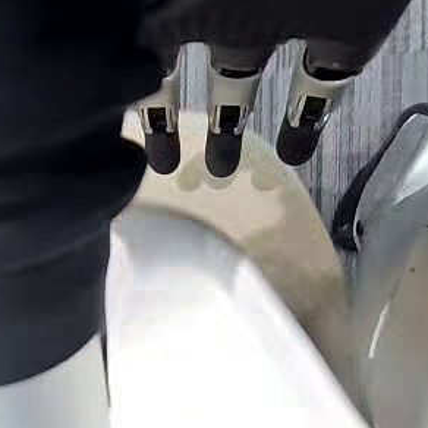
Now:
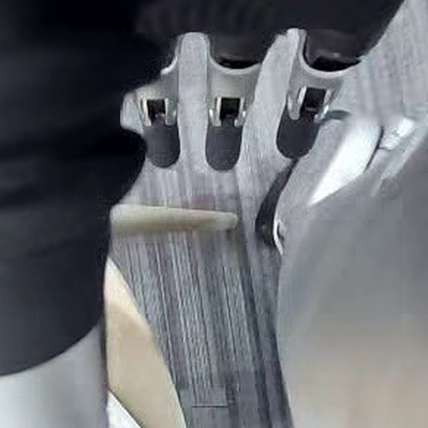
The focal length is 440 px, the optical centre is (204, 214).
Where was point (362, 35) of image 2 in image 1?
on the gripper
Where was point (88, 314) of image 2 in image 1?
on the gripper
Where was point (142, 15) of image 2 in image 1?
on the gripper
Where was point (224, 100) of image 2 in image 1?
on the gripper
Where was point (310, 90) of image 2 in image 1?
on the gripper
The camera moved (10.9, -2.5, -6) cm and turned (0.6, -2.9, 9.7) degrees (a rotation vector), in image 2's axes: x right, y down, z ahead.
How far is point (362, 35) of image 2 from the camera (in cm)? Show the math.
Match in image 1: it moves with the camera, so can't triangulate
Depth by eye ~ 9.0 cm
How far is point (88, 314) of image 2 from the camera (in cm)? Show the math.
Match in image 1: it moves with the camera, so can't triangulate
Depth by eye ~ 6.7 cm
